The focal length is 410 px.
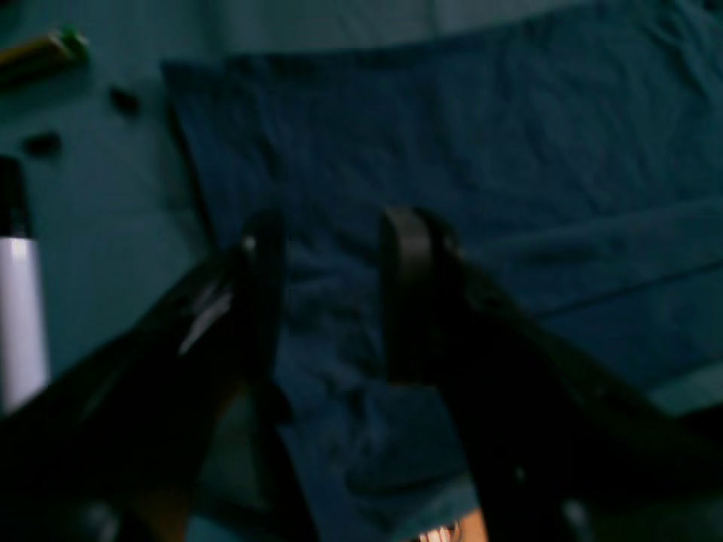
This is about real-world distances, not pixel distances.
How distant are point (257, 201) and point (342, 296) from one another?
7.0cm

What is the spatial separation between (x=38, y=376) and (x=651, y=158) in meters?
0.382

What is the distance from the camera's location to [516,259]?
0.252 m

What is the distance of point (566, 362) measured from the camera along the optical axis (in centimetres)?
6.5

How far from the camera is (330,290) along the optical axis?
0.731 feet

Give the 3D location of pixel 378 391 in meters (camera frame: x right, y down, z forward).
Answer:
(0.009, 0.064, 0.216)

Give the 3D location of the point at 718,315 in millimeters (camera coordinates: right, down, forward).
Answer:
(235, 29, 275)

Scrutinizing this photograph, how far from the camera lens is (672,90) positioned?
0.299 metres

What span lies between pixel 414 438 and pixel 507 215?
142 mm

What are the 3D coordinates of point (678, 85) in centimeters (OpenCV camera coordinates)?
(22.7, -13.3, 30.1)

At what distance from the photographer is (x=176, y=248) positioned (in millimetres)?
212

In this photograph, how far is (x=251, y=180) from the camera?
22.3 centimetres

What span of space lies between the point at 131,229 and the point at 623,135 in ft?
1.028

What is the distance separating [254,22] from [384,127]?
98 mm

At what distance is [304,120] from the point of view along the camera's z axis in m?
0.235

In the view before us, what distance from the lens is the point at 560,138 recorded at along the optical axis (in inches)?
10.70

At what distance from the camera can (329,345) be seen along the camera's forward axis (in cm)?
21.6

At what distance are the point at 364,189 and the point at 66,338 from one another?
172 mm

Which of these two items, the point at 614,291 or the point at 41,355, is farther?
the point at 614,291
